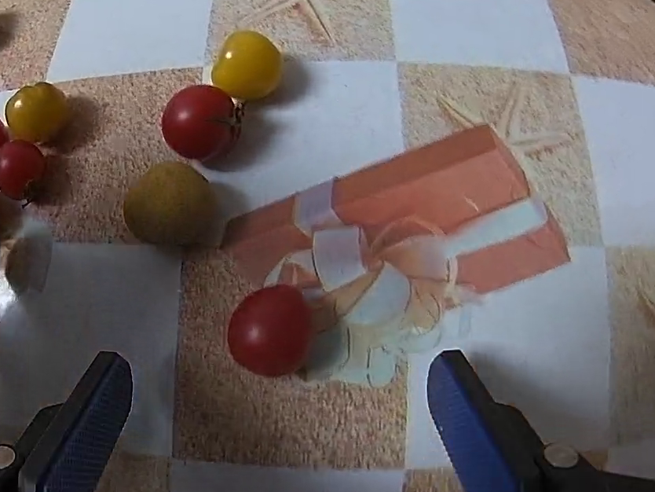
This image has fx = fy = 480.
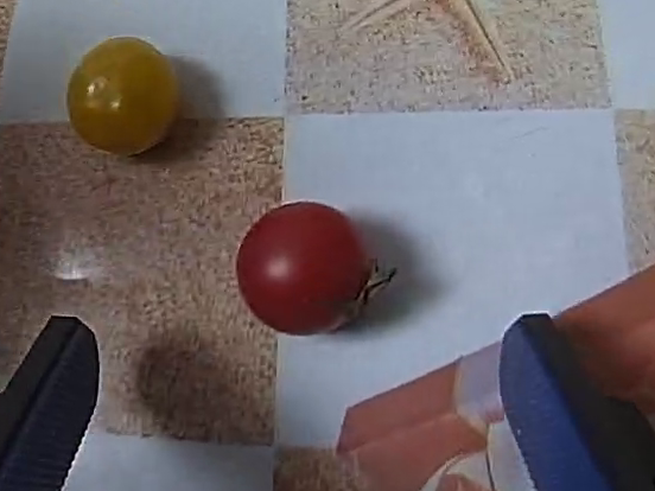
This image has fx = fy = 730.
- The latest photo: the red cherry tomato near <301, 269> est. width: 2.3 cm
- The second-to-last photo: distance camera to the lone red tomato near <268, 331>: 11.7 cm
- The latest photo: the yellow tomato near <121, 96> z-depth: 13.2 cm
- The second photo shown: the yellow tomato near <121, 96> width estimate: 2.2 cm
